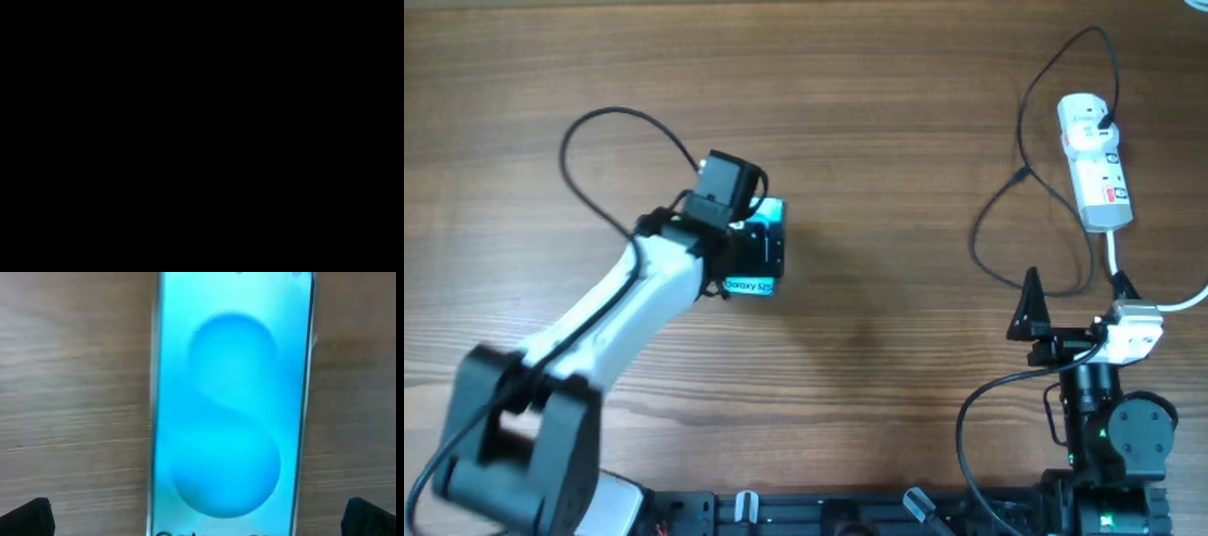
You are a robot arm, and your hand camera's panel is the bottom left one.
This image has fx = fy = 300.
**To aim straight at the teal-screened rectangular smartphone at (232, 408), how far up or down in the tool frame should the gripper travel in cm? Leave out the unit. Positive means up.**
+1.2

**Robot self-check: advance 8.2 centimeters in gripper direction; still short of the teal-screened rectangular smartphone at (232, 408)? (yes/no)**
no

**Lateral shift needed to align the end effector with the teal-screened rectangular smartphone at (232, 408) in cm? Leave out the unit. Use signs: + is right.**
+1.5

